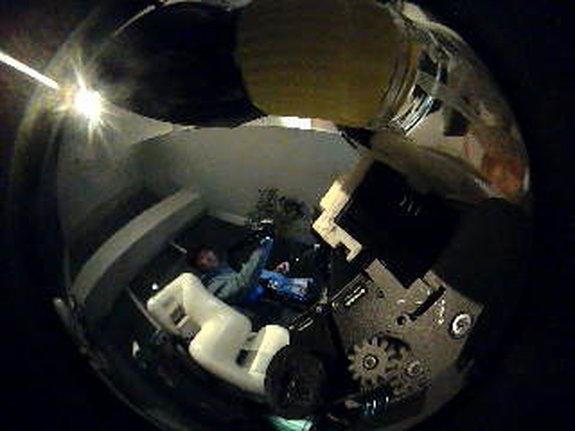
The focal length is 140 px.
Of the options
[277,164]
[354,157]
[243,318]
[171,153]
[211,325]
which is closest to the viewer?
[211,325]

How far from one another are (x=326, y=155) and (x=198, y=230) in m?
2.860

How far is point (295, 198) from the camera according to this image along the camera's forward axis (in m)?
2.107

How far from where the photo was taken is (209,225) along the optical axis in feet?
9.291

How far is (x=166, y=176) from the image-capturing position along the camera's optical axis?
9.314 feet

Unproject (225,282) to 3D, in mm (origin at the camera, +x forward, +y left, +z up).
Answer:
(810, 401, -471)

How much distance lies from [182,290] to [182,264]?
97.60 inches

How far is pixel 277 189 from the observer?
6.825ft

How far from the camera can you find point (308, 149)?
1644mm

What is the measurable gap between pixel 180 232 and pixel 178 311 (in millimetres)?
2955

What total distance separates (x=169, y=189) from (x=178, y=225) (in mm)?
1578

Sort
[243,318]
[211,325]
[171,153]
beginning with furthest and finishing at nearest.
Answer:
[171,153] > [243,318] > [211,325]

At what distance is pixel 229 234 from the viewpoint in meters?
2.680

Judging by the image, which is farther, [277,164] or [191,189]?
[191,189]

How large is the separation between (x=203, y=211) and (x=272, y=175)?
211.4 cm

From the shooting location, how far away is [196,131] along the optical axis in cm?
191.3

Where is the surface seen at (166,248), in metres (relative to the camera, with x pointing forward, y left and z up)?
(2.120, 2.381, -0.722)

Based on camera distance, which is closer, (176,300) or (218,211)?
(176,300)

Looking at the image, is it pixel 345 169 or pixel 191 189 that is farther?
pixel 191 189

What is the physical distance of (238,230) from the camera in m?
2.784

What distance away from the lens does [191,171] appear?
8.105ft

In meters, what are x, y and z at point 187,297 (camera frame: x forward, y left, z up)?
(0.240, 0.227, -0.197)

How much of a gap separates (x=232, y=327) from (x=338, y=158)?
1828 mm
